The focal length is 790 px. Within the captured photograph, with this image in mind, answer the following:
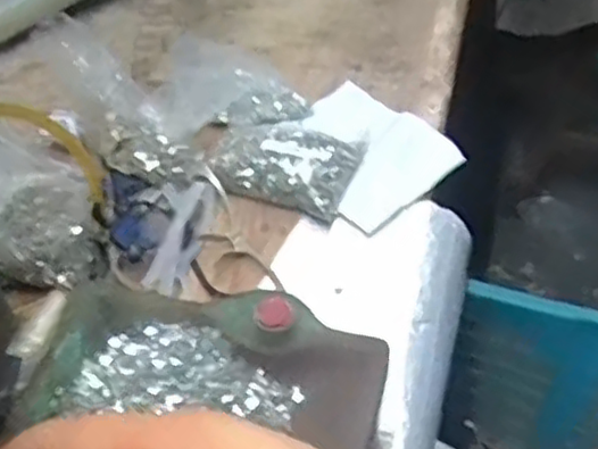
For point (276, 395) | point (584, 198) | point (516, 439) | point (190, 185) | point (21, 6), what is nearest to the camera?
point (276, 395)

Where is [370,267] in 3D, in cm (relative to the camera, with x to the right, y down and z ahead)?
(5.1, 3.1, 56.2)

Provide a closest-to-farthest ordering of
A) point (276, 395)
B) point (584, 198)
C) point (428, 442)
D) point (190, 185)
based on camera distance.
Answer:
point (276, 395) < point (428, 442) < point (190, 185) < point (584, 198)

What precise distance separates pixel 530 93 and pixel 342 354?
1382mm

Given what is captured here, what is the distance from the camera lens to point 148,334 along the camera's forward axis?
45.0 cm

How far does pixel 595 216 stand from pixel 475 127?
0.304 m

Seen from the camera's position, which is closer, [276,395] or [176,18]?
[276,395]

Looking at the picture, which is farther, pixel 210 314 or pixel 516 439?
pixel 516 439

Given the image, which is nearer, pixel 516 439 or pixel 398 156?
pixel 398 156

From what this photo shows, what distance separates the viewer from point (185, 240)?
583mm

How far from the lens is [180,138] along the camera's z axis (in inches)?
24.87

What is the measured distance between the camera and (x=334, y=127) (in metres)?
0.671

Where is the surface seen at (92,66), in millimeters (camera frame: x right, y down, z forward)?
(-164, -126, 624)

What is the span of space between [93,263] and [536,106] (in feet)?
4.393

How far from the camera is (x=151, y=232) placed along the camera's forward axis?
0.581 meters

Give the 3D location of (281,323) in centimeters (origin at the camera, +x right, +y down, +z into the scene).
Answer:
(-1.0, 5.5, 43.8)

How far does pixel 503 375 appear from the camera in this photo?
116.4 cm

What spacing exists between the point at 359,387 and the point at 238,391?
6.6 centimetres

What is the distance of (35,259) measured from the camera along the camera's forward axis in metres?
0.542

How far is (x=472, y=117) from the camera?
5.195 ft

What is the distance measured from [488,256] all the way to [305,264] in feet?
4.040

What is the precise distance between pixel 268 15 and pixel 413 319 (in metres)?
0.414

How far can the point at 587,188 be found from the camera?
158.6cm
